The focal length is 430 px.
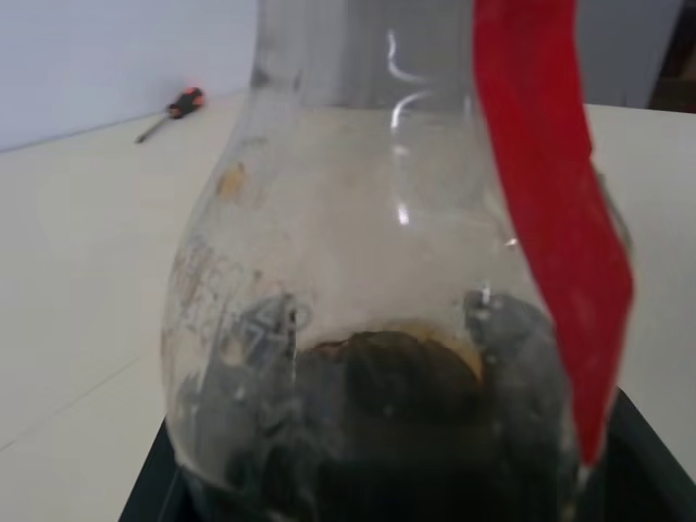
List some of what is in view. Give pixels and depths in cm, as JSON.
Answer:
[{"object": "little dark drink", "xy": [382, 423], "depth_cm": 6.4}]

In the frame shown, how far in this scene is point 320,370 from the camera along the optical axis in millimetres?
66

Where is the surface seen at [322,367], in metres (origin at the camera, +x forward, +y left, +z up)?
(0.067, 0.004, -0.016)

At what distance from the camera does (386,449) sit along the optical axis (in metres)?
0.06

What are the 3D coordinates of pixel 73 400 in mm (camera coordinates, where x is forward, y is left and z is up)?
(181, 116, -58)

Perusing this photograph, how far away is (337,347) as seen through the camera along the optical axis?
0.08 meters

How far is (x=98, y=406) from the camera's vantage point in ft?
0.58

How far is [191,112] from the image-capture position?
593 millimetres

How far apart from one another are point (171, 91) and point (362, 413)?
2.095 feet

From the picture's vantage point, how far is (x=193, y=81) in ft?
1.99

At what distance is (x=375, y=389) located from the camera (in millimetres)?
66

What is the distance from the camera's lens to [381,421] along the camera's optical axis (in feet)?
0.21
